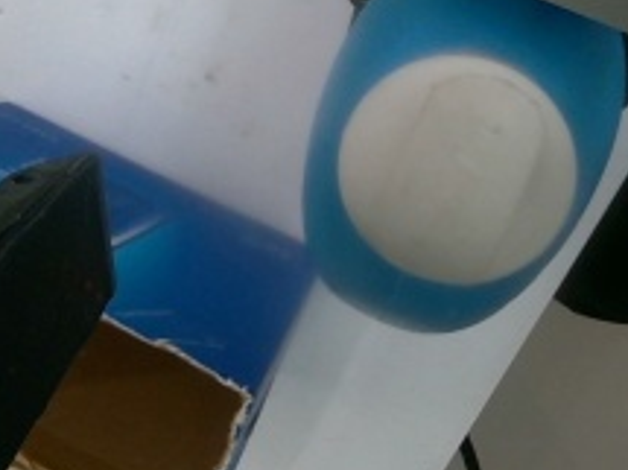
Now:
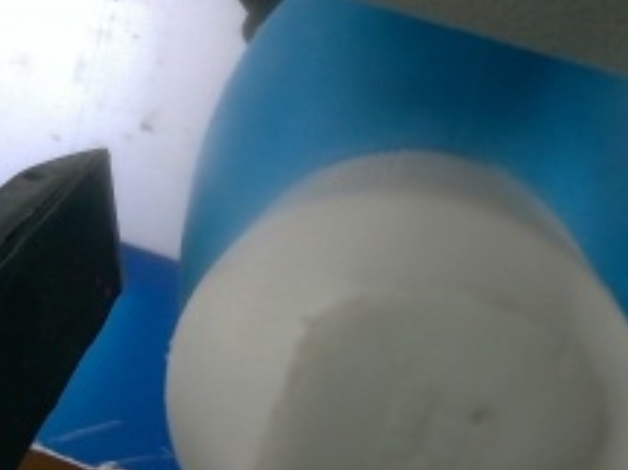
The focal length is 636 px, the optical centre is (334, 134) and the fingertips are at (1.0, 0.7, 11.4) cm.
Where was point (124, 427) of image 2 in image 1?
[174, 316]
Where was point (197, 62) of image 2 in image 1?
[263, 24]
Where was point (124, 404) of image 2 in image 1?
[174, 298]
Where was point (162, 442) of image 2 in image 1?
[206, 333]
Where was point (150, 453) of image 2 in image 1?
[193, 338]
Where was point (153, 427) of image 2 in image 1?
[195, 319]
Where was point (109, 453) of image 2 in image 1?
[162, 333]
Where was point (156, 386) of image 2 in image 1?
[201, 293]
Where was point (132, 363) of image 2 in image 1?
[182, 272]
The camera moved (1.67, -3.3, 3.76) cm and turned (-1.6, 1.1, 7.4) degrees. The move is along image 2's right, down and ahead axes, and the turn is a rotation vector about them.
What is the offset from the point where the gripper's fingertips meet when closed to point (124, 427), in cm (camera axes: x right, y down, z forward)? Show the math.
Same point in image 1: (174, 316)
Lens distortion: small
Corrected for the turn = (174, 316) rotated by (1.6, -1.1, -7.4) degrees = (186, 318)
Shift in y = 318 - 427 = -109 px
Pixels from centre = 318 - 134 = 184 px
Depth = (focal length · move down - pixels from centre · move ahead) / shift = (636 · (-3.3) - 184 · 3.76) / (-109) = (-2098.8 - 691.84) / (-109) = -2790.64 / (-109) = 25.6 cm
Right of the camera = (x - centre x) · depth / focal length = (124 - 334) · 25.6 / 636 = -8.5 cm
Down from the camera = (y - centre y) · depth / focal length = (427 - 134) · 25.6 / 636 = 11.8 cm
Offset = (right, down, depth) - fingertips = (-8.5, 11.8, 25.6) - (1.0, 0.7, 11.4) = (-9.5, 11.1, 14.2) cm
Between the fingers? no
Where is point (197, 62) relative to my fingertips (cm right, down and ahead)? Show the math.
Same point in image 1: (263, 24)
Lens distortion: small
Corrected for the turn = (263, 24) rotated by (1.6, -1.1, -7.4) degrees = (235, 16)
Shift in y = 16 - 62 = -46 px
Pixels from centre = 16 - 134 = -118 px
Depth = (focal length · move down - pixels from centre · move ahead) / shift = (636 · (-3.3) - (-118) · 3.76) / (-46) = (-2098.8 - (-443.68)) / (-46) = -1655.12 / (-46) = 36.0 cm
Right of the camera = (x - centre x) · depth / focal length = (197 - 334) · 36.0 / 636 = -7.8 cm
Down from the camera = (y - centre y) · depth / focal length = (62 - 134) · 36.0 / 636 = -4.1 cm
Offset = (right, down, depth) - fingertips = (-7.8, -4.1, 36.0) - (1.0, 0.7, 11.4) = (-8.8, -4.8, 24.6) cm
Between the fingers? no
